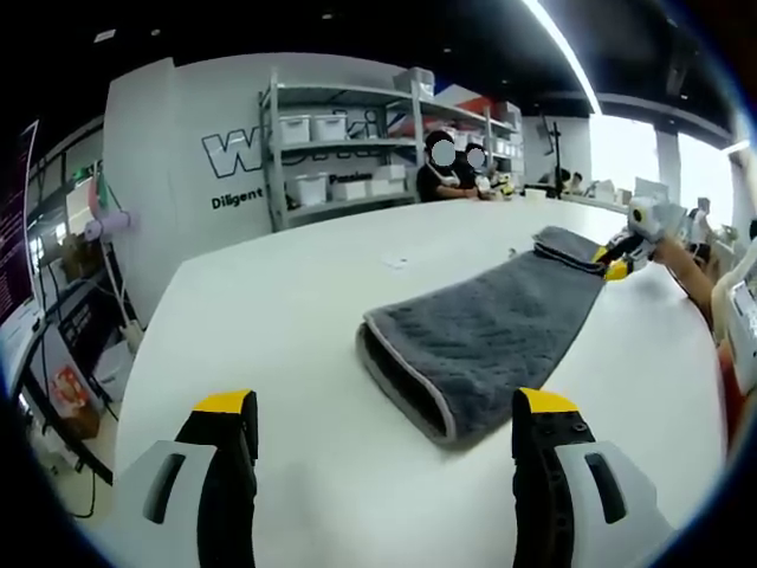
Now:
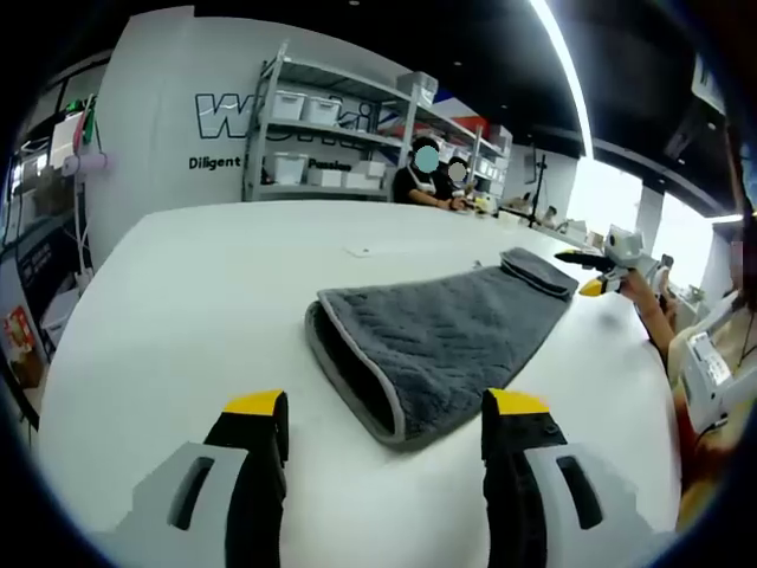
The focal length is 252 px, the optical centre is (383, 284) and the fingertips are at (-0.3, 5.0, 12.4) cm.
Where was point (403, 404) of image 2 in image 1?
[451, 408]
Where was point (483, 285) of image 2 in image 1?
[519, 274]
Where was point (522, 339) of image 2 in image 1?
[562, 324]
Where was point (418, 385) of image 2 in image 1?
[464, 388]
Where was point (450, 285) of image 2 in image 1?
[488, 281]
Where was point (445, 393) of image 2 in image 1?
[490, 392]
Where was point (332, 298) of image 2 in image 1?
[378, 318]
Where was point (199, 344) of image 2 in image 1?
[260, 380]
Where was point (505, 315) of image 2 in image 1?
[544, 302]
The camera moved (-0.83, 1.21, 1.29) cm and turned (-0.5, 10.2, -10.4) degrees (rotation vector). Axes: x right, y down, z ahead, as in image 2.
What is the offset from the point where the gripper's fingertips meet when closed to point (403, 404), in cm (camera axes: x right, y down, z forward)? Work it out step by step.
Same point in image 1: (451, 408)
Lens distortion: too large to triangulate
Depth by eye ~ 13.0 cm
Right of the camera ~ 1.1 cm
Down from the camera ~ 6.8 cm
Offset = (right, down, depth) - fingertips = (1.1, 6.8, 13.0) - (-0.3, 5.0, 12.4) = (1.4, 1.8, 0.6) cm
Would the fingertips close on that exact spot? maybe
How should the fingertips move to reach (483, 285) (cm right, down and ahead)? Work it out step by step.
Same point in image 1: (519, 274)
Lens distortion: too large to triangulate
Depth by eye ~ 34.4 cm
Right of the camera ~ 14.5 cm
Down from the camera ~ 0.2 cm
Offset = (right, down, depth) - fingertips = (14.5, 0.2, 34.4) - (-0.3, 5.0, 12.4) = (14.8, -4.8, 22.0) cm
Would the fingertips close on that exact spot? no
